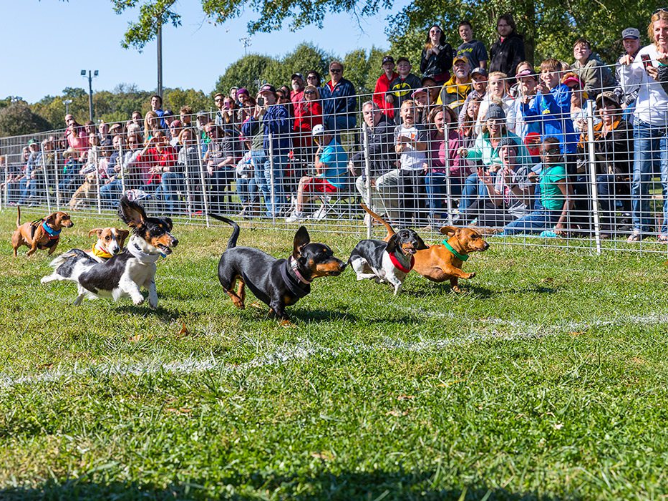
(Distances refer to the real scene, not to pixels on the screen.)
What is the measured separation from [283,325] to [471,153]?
5.55 meters

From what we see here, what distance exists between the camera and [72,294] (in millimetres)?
7098

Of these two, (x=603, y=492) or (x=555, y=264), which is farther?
(x=555, y=264)

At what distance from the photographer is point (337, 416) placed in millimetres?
3443

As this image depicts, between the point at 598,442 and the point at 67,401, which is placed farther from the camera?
the point at 67,401

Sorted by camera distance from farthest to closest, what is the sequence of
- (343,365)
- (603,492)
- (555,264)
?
(555,264) > (343,365) > (603,492)

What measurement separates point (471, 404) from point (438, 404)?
0.47ft

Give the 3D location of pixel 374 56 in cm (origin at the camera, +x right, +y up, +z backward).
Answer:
(319, 1517, -6356)

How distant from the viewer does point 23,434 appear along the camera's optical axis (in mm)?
3312

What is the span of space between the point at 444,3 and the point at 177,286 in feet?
46.4

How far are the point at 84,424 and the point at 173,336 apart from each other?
1.73m

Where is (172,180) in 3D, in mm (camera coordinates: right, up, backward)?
(-2946, 1271, -14872)

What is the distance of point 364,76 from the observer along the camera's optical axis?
64539mm

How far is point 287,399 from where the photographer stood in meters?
3.71

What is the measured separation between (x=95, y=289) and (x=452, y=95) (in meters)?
6.60

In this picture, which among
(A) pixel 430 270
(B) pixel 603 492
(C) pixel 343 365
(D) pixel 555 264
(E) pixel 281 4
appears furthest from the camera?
(E) pixel 281 4

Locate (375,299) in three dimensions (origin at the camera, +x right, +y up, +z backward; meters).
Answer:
(0.34, -0.40, -6.60)

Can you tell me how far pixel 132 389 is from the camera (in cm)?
390

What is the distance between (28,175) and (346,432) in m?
18.0

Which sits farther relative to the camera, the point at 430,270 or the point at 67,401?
the point at 430,270

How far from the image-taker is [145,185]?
15.4m

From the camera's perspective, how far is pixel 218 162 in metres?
13.9

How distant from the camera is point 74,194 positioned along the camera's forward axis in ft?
58.2
